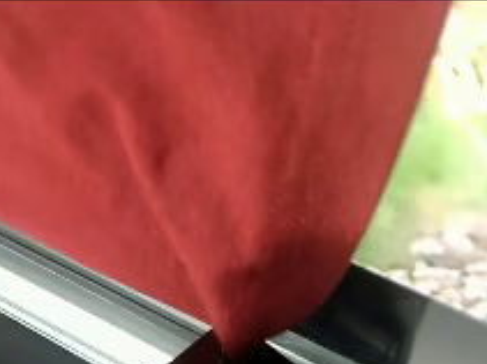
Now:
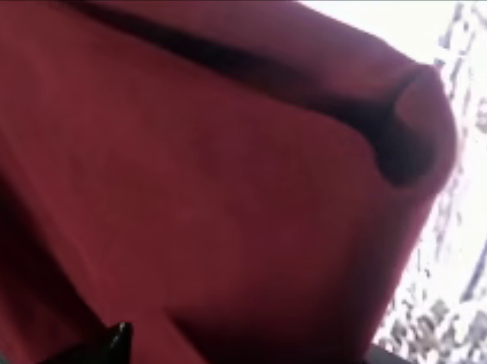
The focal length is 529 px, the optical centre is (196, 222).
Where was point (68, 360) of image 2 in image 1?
on the gripper
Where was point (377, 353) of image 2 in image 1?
on the gripper
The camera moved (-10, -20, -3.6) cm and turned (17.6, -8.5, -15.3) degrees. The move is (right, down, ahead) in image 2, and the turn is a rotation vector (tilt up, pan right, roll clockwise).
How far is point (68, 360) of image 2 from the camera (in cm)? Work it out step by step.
Same point in image 1: it moves with the camera, so can't triangulate
Depth ~ 15.4 cm
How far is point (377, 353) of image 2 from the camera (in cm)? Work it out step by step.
Same point in image 1: it moves with the camera, so can't triangulate
Depth ~ 16.2 cm
